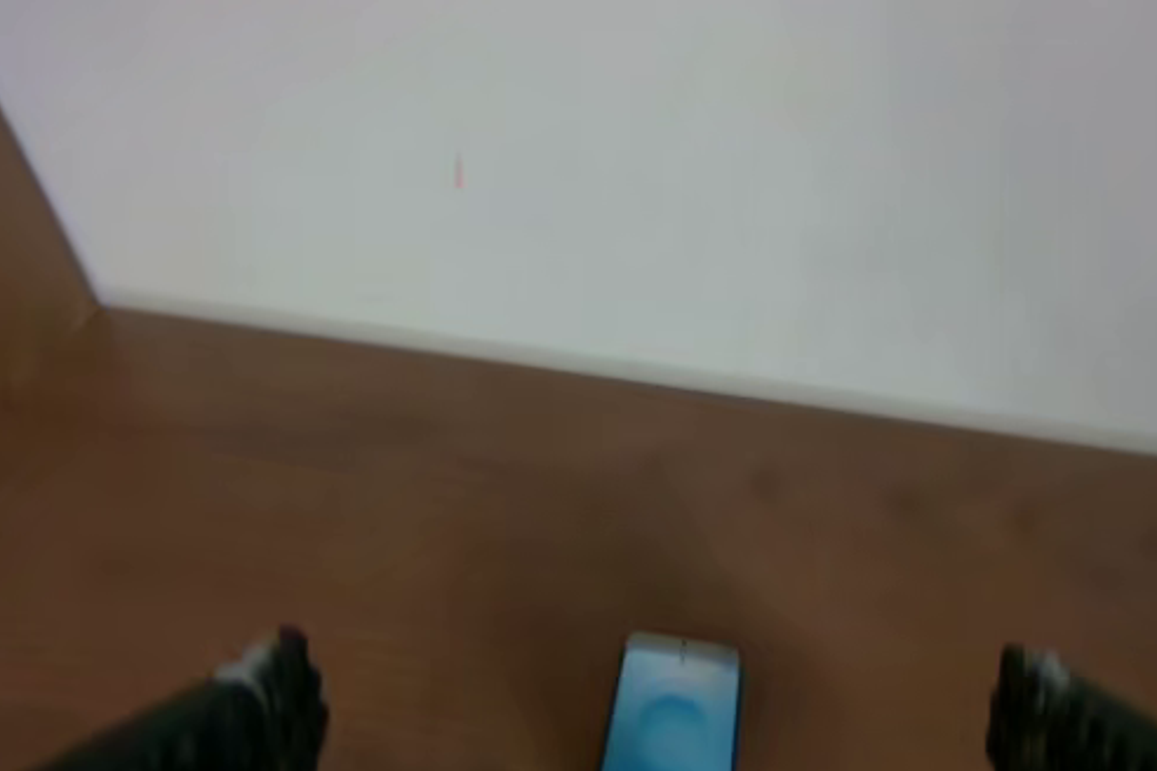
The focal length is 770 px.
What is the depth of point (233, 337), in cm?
67.0
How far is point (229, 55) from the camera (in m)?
0.530
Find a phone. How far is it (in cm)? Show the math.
Pixel: (673, 720)
Edge pixels: (607, 738), (735, 749)
Apparent size = √((735 − 607)² + (749 − 738)²) = 128 px
Actual size ≈ 7.4 cm
Depth = focal length × actual size ÷ apparent size = 770 × 7.4 ÷ 128 = 44.5 cm
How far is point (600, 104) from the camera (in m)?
0.518
